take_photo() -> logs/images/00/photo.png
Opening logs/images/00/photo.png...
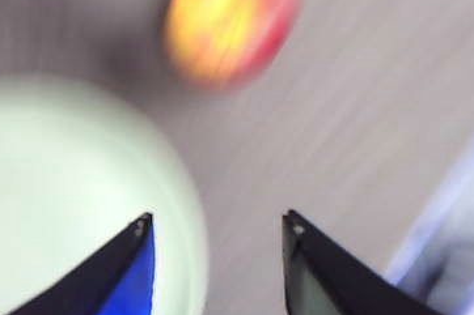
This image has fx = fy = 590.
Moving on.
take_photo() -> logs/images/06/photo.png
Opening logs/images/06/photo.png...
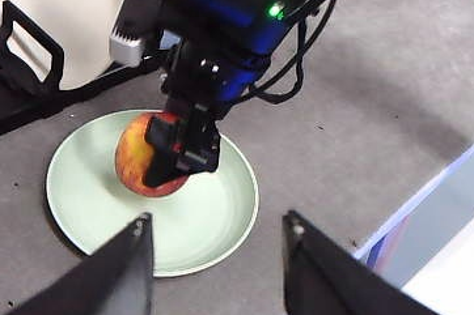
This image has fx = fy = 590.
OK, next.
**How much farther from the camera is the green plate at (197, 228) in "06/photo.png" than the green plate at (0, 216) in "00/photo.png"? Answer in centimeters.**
21.5 cm

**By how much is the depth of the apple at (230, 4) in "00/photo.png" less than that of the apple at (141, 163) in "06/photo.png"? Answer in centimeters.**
19.9 cm

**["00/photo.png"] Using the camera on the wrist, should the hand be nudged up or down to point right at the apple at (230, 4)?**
up

